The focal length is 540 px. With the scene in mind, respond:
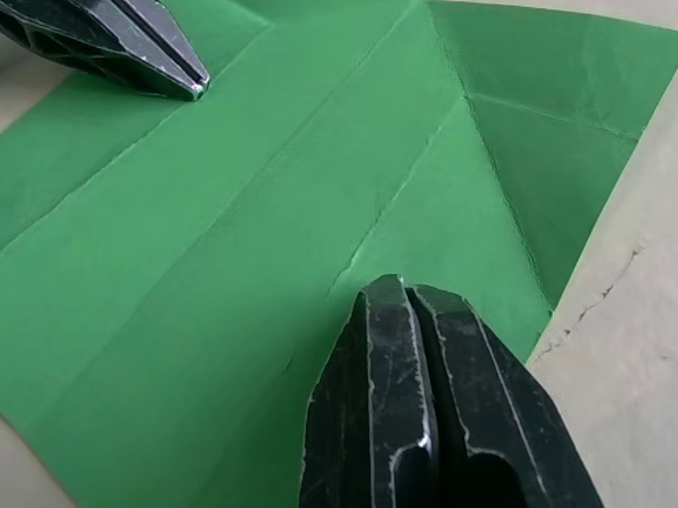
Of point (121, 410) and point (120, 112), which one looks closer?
point (121, 410)

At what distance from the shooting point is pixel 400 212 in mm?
117

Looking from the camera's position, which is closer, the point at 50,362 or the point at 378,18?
the point at 50,362

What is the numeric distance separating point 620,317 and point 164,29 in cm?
12.5

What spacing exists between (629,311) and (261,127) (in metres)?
0.093

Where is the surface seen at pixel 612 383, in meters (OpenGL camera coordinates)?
(0.050, -0.023, -0.095)

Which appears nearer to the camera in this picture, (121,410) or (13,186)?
(121,410)

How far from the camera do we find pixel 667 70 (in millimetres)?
123

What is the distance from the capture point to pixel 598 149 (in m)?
0.116

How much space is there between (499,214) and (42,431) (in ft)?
0.323

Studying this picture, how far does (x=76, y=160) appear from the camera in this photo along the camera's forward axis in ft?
0.452

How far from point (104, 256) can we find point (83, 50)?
54mm

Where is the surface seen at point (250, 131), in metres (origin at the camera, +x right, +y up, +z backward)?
(-0.022, 0.031, -0.134)

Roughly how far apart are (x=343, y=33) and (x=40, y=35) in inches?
3.01

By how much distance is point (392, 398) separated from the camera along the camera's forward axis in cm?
6.2

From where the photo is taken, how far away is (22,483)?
101 millimetres

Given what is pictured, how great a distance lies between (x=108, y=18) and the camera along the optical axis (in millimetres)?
131

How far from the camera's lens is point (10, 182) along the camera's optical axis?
13.8cm

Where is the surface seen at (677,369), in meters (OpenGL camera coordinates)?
(0.062, -0.021, -0.095)

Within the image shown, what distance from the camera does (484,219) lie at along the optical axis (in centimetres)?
11.3

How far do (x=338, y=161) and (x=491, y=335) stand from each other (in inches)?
2.53
